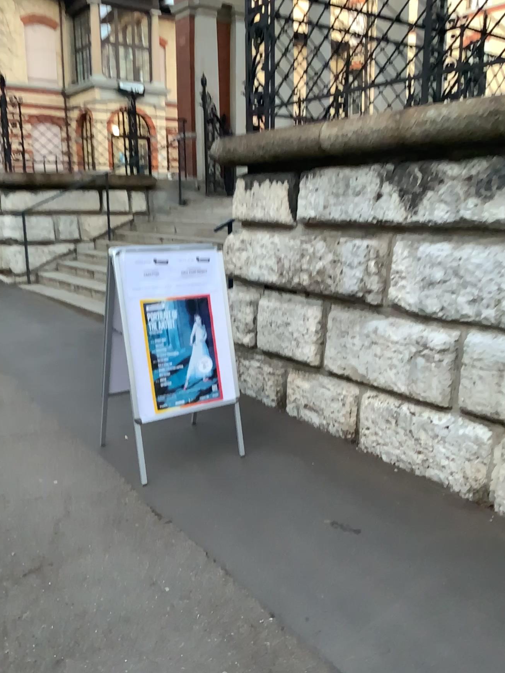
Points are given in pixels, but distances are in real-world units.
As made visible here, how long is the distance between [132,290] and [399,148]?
61.5 inches

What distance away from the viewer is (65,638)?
81.0 inches

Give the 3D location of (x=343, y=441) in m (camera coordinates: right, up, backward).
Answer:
(0.55, -0.63, -3.70)

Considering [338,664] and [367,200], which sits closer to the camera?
[338,664]

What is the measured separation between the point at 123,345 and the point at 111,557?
1.07 meters

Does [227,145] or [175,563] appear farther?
[227,145]

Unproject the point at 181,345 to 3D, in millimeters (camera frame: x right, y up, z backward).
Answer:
(-374, -49, -3262)

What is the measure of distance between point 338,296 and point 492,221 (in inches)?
42.8

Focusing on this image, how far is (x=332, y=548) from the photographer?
8.49ft

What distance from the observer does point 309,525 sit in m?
2.76

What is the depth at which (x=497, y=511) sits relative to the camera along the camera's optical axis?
2.89m

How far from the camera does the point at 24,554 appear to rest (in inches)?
99.5

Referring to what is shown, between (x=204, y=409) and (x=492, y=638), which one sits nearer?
(x=492, y=638)

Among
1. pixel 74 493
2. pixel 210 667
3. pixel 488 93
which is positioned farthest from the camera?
pixel 74 493

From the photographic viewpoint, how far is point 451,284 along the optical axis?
10.0ft

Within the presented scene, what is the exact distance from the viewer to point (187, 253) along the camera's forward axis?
3.30 meters

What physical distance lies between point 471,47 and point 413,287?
117cm

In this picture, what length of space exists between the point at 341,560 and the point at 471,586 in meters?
0.50

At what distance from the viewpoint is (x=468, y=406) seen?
3002 millimetres

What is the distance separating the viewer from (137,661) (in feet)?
6.37

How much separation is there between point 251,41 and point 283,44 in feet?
0.97

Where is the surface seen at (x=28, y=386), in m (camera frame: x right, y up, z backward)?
(-1.61, -0.36, -4.42)

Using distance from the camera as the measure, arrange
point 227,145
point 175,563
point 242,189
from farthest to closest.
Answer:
point 242,189, point 227,145, point 175,563
